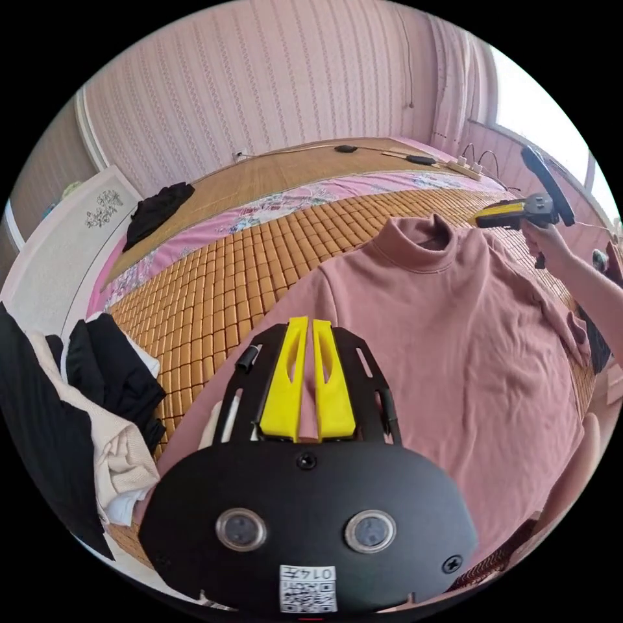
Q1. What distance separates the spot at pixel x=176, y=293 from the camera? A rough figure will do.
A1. Estimated at 0.34 meters.

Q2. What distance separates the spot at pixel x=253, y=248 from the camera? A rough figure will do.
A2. Estimated at 0.37 meters.

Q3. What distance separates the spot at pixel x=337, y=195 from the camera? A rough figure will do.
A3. Estimated at 0.45 meters.

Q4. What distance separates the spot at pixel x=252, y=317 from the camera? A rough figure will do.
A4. Estimated at 0.28 meters.

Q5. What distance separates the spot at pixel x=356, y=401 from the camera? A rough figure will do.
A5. Estimated at 0.07 meters.

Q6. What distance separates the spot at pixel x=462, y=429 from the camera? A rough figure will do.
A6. Estimated at 0.15 meters.

